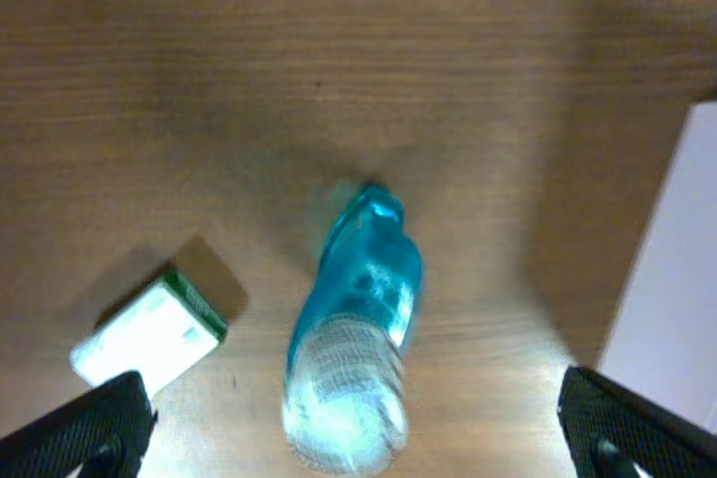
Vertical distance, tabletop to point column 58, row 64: 0.000 metres
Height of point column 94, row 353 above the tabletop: 0.029 metres
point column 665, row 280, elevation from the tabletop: 0.026 metres
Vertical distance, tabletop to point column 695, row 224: 0.031 metres
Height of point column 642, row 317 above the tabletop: 0.018 metres
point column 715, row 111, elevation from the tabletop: 0.017 metres
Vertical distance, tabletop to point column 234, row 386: 0.000 metres
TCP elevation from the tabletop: 0.184 metres
